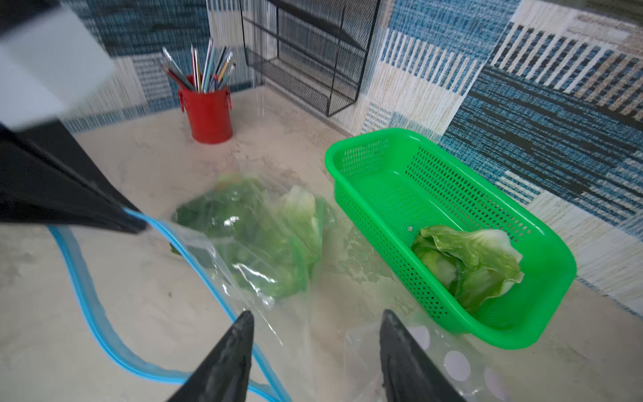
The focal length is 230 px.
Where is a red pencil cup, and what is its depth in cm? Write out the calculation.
Pixel: (206, 106)
Edges: (204, 93), (206, 143)
Apparent size = √((206 − 204)² + (143 − 93)²) = 50 px
Physical size ≈ 10.8 cm
Depth = focal length × physical size ÷ apparent size = 230 × 10.8 ÷ 50 = 49.7 cm
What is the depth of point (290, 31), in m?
0.661
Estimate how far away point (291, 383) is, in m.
0.270
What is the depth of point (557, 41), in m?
0.354
